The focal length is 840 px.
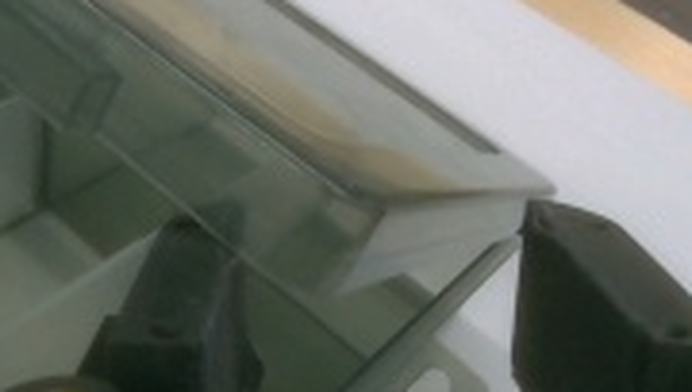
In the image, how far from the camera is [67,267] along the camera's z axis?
205 mm

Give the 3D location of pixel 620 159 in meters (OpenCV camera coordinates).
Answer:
(0.099, -0.013, 0.307)

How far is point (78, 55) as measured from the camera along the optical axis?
0.321ft

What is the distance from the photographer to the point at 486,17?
35.0 centimetres

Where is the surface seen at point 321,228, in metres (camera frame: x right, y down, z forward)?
(-0.003, 0.003, 0.088)

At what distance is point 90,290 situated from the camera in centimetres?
15.1

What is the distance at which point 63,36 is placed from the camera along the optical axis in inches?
3.88

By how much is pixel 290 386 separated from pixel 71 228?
2.78 inches

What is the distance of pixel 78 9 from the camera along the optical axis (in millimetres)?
96

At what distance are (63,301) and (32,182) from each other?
6.7 centimetres

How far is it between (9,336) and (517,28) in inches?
10.34

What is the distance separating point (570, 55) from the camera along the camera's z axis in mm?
348

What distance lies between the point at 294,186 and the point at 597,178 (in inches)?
8.93

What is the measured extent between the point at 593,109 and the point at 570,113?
1.3 cm

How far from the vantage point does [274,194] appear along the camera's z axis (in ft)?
0.29

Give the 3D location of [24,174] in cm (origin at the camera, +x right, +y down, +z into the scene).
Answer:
(-7.8, -0.5, 19.9)

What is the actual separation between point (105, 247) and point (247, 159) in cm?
12.9

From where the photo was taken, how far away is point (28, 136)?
7.53 inches
